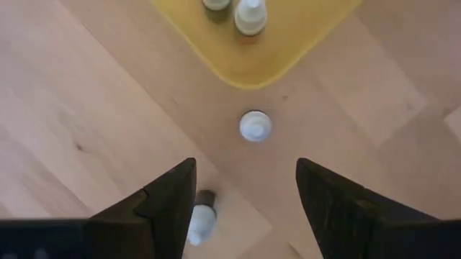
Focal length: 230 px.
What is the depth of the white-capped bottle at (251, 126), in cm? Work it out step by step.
Physical size ≈ 1.8 cm
Endpoints: (239, 126), (271, 126)
Size in the image = 271 - 239 = 32 px
Distance = focal length × physical size / size in the image = 230 × 1.8 / 32 = 12.9 cm
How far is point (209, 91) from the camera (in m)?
0.16
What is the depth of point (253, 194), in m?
0.17
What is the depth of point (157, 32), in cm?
15.9
